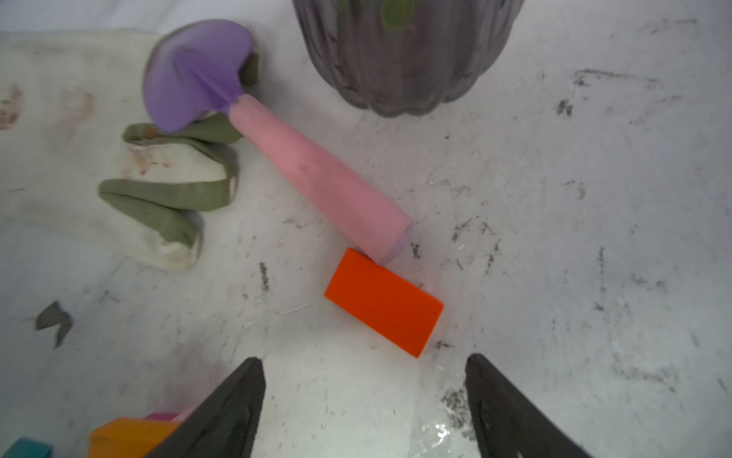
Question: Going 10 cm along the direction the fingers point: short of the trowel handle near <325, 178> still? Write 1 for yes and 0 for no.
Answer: 0

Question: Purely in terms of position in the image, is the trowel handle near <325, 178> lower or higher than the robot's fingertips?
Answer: Higher.

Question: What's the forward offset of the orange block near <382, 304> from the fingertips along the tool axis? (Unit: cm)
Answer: 2.7 cm.

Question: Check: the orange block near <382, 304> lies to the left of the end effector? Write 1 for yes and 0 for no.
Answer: 0

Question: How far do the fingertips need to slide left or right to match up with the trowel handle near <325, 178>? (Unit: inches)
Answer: Left: 0.6 in.

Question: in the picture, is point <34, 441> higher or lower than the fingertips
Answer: Lower.

